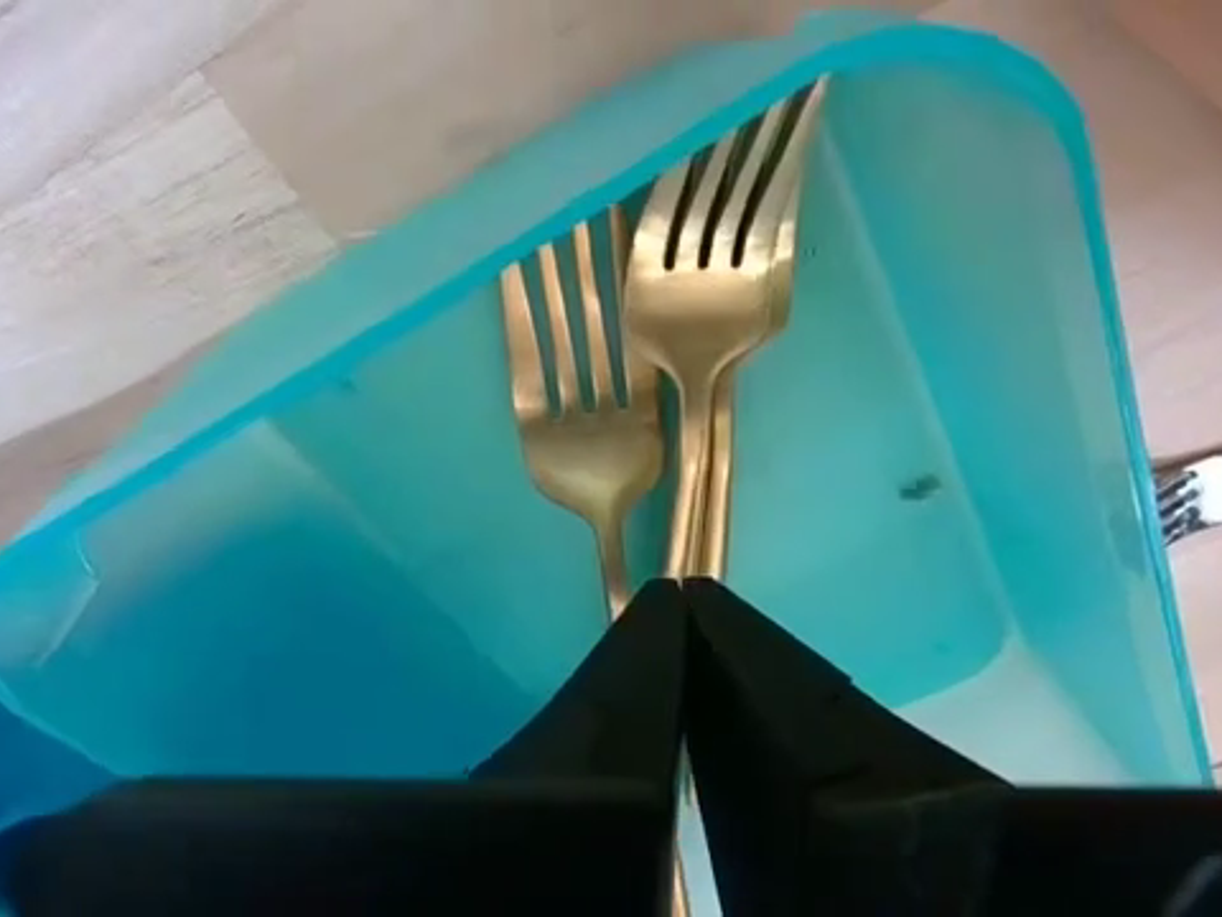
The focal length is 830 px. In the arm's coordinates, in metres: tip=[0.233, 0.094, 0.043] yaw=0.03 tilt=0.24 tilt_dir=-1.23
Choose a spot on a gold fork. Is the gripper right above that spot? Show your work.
Gold fork: at (594, 436)
Where the gripper would land: (636, 433)
Error right in the picture ~ -0.008 m
Error up in the picture ~ -0.001 m
Picture right, in the arm's axes = (cos(yaw), sin(yaw)) = (cos(0.03), sin(0.03)) = (1.000, 0.030)
Picture up, in the arm's axes = (-sin(yaw), cos(yaw)) = (-0.030, 1.000)
Move = error right * picture right + error up * picture up = -0.008 * (1.000, 0.030) + (-0.001) * (-0.030, 1.000) = (-0.008, -0.001) m
Target = tip + move = (0.233, 0.094) + (-0.008, -0.001) = (0.225, 0.093) m
Distance to move = sqrt((-0.008)**2 + (-0.001)**2) = 0.008 m
Lined up (within 0.02 m)? 0.008 < 0.02, so yes
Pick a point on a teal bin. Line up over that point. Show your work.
Teal bin: at (294, 599)
Where the gripper would land: (636, 433)
Error right in the picture ~ -0.065 m
Error up in the picture ~ -0.030 m
Picture right, in the arm's axes = (cos(yaw), sin(yaw)) = (cos(0.03), sin(0.03)) = (1.000, 0.030)
Picture up, in the arm's axes = (-sin(yaw), cos(yaw)) = (-0.030, 1.000)
Move = error right * picture right + error up * picture up = -0.065 * (1.000, 0.030) + (-0.030) * (-0.030, 1.000) = (-0.064, -0.032) m
Target = tip + move = (0.233, 0.094) + (-0.064, -0.032) = (0.169, 0.062) m
Distance to move = sqrt((-0.064)**2 + (-0.032)**2) = 0.072 m
Lined up to begin with (within 0.02 m)? 0.072 >= 0.02, so no
